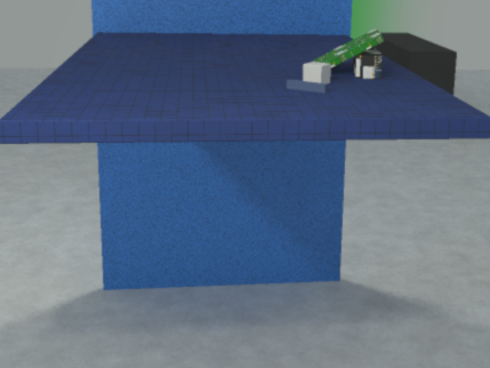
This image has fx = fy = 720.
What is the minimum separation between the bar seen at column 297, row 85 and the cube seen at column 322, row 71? 0.037 meters.
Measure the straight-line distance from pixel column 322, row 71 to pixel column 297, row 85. 0.058 meters.
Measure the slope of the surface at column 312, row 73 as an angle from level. 90°.
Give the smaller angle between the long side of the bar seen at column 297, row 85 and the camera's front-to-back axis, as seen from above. 60°.
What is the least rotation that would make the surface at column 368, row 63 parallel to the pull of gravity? 0°.
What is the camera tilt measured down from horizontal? 18°.
